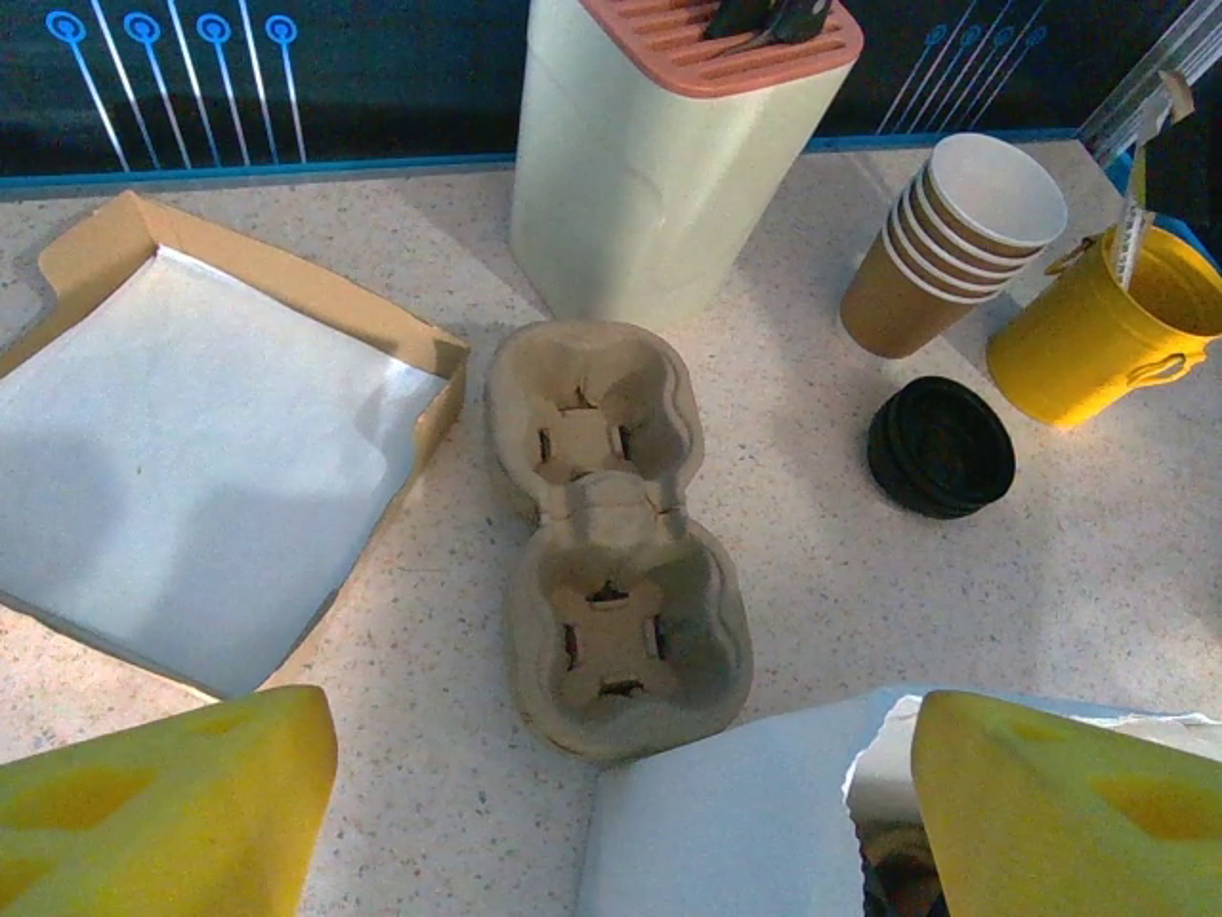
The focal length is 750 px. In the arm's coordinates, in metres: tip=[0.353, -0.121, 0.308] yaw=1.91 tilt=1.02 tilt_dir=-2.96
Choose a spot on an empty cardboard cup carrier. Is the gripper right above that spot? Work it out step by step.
Empty cardboard cup carrier: at (602, 535)
Where the gripper would land: (467, 841)
Offset right in the image ≈ 0.043 m
Offset up in the image ≈ 0.123 m
Image right, in the arm's axes = (cos(yaw), sin(yaw)) = (cos(1.91), sin(1.91)) = (-0.333, 0.943)
Image up, in the arm's axes = (-sin(yaw), cos(yaw)) = (-0.943, -0.333)
Move = offset right · image right + offset up · image up = 0.043 · (-0.333, 0.943) + 0.123 · (-0.943, -0.333) = (-0.130, 0.000) m
New position = tip + move = (0.353, -0.121) + (-0.130, 0.000) = (0.223, -0.121) m
Distance to move = √((-0.130)² + 0.000²) = 0.130 m
Lined up (within 0.02 m)? 0.130 ≥ 0.02, so no
